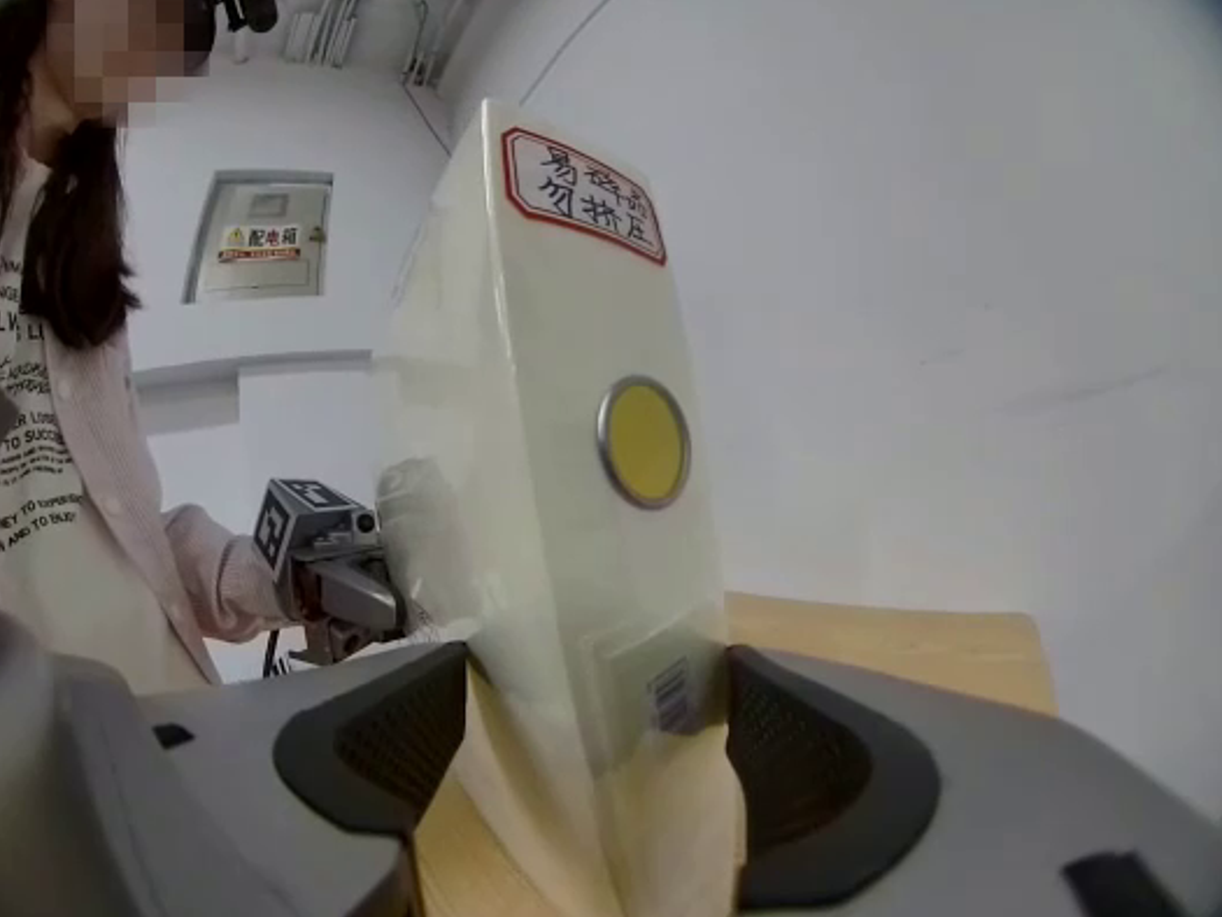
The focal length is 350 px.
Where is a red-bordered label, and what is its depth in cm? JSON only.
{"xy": [583, 192], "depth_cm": 8.6}
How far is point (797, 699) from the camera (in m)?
0.067
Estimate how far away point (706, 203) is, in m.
0.457
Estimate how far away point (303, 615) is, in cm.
22.3
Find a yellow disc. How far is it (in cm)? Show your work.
Position in the image: (648, 441)
Edges: (644, 378), (644, 508)
Size in the image = 508 − 378 = 130 px
Real size ≈ 3.5 cm
Distance = focal length × real size ÷ size in the image = 350 × 3.5 ÷ 130 = 9.4 cm
